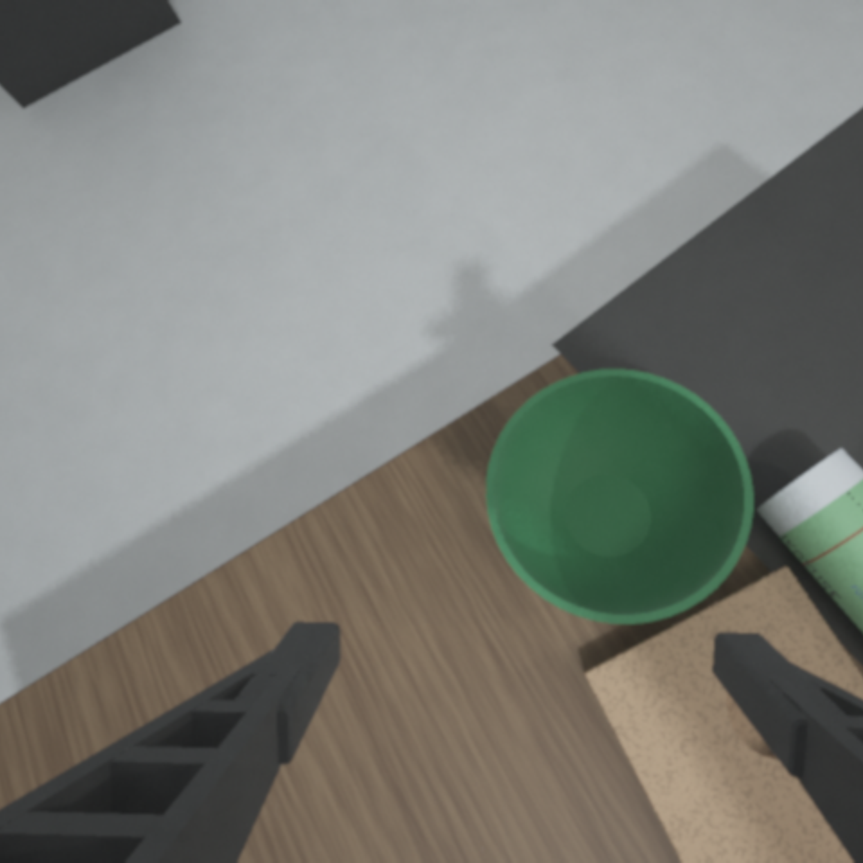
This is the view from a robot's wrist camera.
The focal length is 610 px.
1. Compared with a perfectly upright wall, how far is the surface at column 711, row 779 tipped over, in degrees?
90
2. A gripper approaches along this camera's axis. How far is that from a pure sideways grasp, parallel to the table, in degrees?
66
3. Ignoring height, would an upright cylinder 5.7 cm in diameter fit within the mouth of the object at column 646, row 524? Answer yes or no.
Yes
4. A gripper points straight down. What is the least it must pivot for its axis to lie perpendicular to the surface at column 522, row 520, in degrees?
54
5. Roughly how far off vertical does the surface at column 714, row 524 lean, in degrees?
27
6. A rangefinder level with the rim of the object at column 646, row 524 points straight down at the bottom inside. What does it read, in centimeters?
5.3
